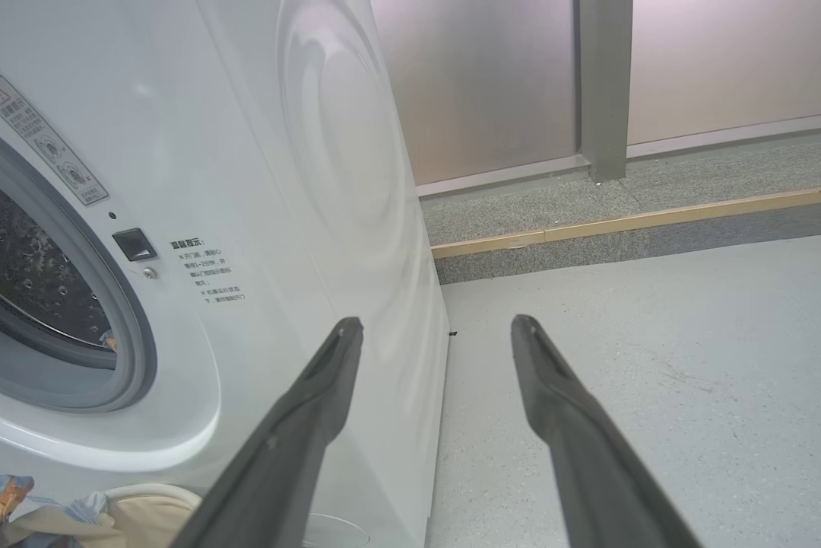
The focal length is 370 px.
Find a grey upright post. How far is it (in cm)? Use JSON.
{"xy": [604, 84], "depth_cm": 91.9}
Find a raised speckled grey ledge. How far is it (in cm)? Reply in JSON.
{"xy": [714, 172], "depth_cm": 95.8}
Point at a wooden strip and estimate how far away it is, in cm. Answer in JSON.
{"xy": [674, 215], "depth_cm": 85.6}
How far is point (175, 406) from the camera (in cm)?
34.7
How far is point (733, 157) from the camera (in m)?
1.009
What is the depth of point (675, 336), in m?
0.693
